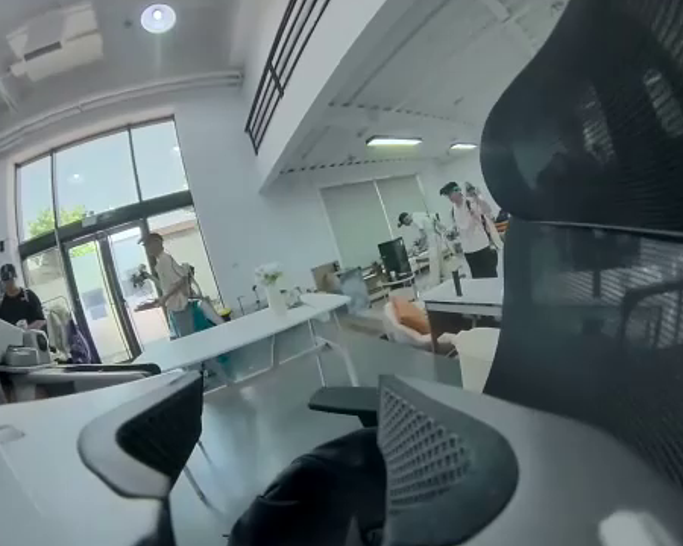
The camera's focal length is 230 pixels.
Give the depth of the surface at (x=380, y=203) relative to the camera.
A) 1.90 m
B) 3.16 m
C) 5.25 m
D) 1.14 m
C)
Give the depth of the surface at (x=134, y=91) relative to the camera.
A) 2.24 m
B) 1.12 m
A)
Give the depth of the surface at (x=489, y=279) relative to the camera.
A) 1.53 m
B) 0.75 m
A)
Give the depth of the surface at (x=242, y=122) relative to the camera.
A) 7.27 m
B) 3.64 m
C) 14.51 m
D) 1.82 m
B)
Give the depth of the surface at (x=399, y=314) relative to the camera.
A) 8.53 m
B) 4.25 m
C) 1.06 m
D) 2.12 m
D)
Give the depth of the surface at (x=270, y=240) relative to the camera.
A) 7.81 m
B) 3.95 m
C) 15.47 m
B)
